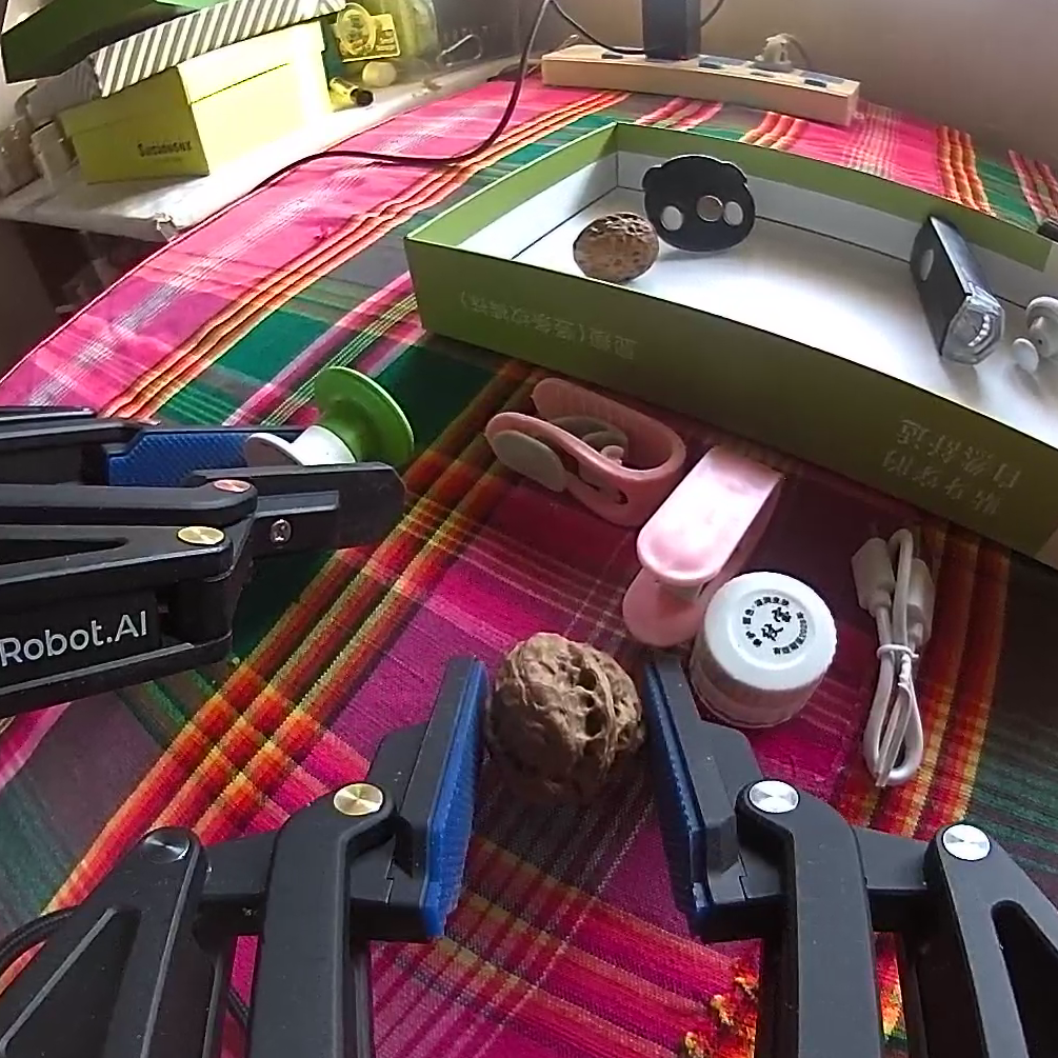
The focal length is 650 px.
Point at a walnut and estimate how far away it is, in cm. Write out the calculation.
Position in the image: (563, 716)
Edge pixels: (492, 700), (637, 748)
Size in the image = √((637 − 492)² + (748 − 700)²) = 153 px
Real size ≈ 2.6 cm
Distance = focal length × real size / size in the image = 650 × 2.6 / 153 = 11.0 cm
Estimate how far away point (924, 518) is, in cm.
15.3
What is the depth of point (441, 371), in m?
0.203
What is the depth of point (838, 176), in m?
0.227
